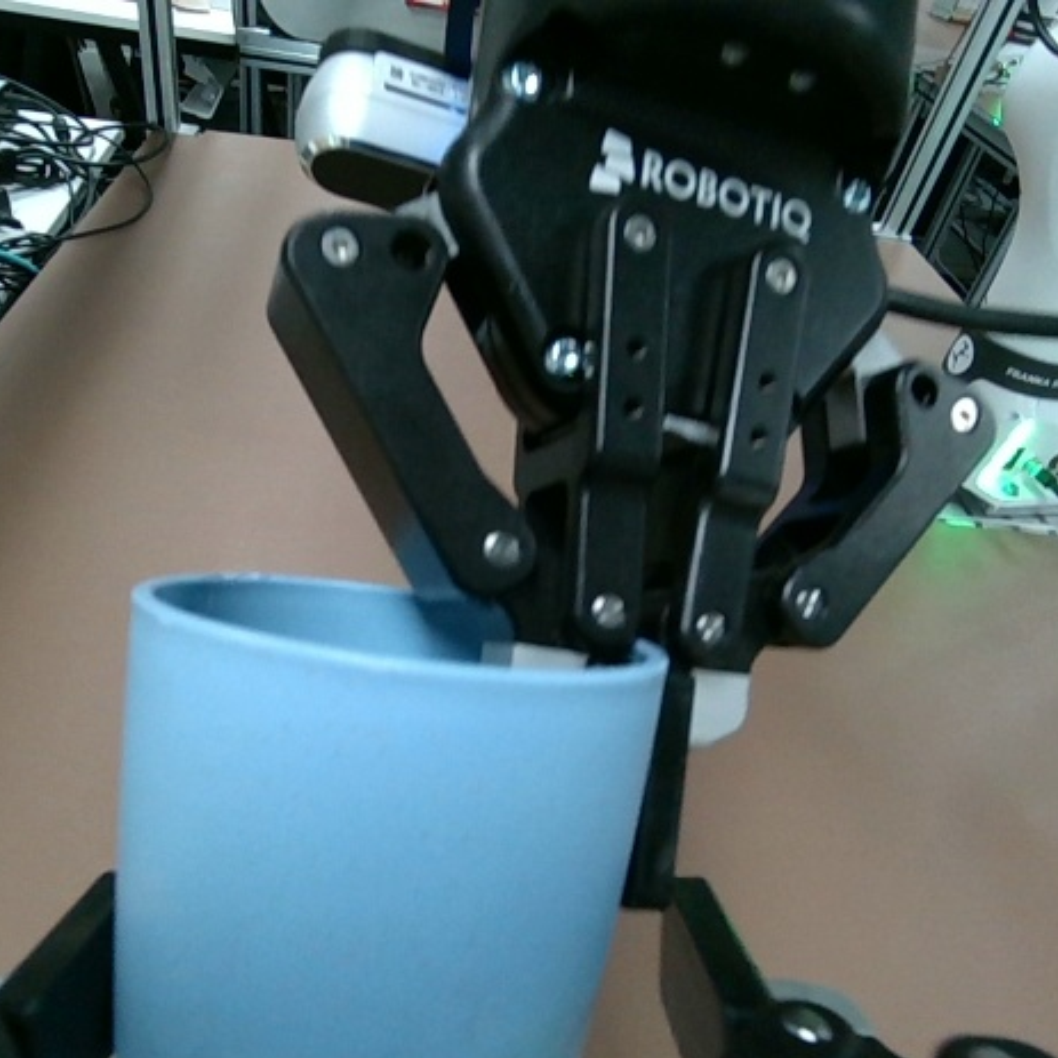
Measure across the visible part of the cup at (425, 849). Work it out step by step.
Real size ~ 7.6 cm
Opposite edges: (118, 831), (627, 861)
Size in the image = sqrt((627 - 118)**2 + (861 - 831)**2) = 510 px
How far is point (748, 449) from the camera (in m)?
0.163
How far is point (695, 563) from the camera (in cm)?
16.2
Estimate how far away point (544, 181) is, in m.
0.157
